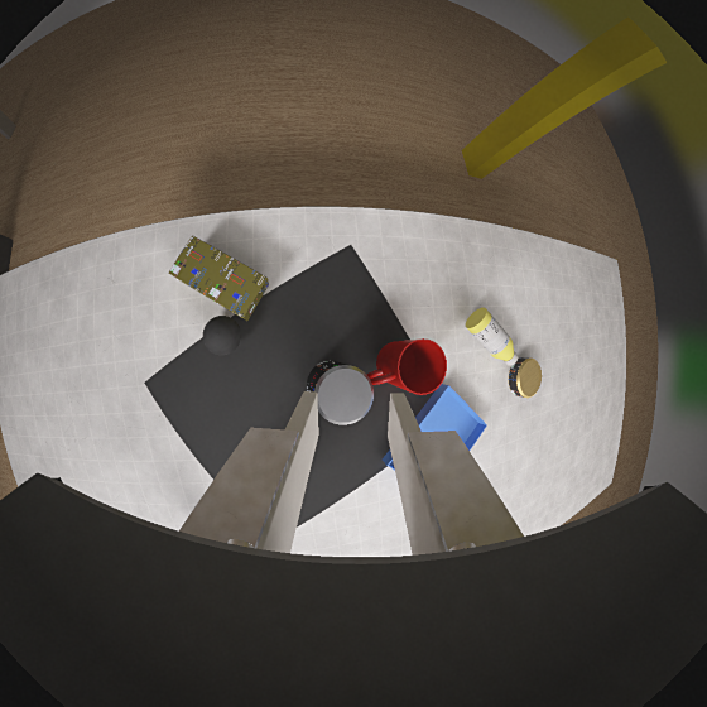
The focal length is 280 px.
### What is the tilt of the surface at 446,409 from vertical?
90 degrees

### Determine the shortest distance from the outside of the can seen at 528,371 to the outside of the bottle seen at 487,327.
2.5 centimeters

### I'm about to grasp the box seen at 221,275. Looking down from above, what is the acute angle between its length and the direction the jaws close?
29 degrees

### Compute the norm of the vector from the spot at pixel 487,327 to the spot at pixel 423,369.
14.3 centimeters

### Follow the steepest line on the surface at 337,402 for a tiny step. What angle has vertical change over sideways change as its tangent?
0 degrees

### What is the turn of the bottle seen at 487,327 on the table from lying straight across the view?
39 degrees

